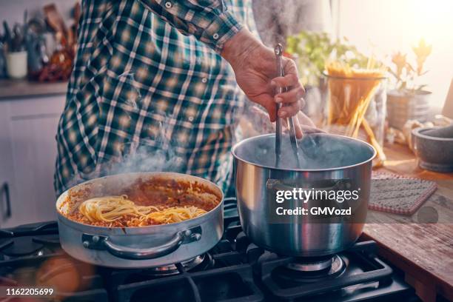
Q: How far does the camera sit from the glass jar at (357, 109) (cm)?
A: Around 186.8 centimeters.
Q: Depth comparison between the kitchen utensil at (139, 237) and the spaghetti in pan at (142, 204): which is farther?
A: The spaghetti in pan.
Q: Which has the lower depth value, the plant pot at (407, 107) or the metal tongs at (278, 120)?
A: The metal tongs.
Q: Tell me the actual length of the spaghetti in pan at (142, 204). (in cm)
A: Around 29.2 centimeters.
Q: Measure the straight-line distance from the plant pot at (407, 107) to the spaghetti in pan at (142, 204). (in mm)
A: Around 899 millimeters.
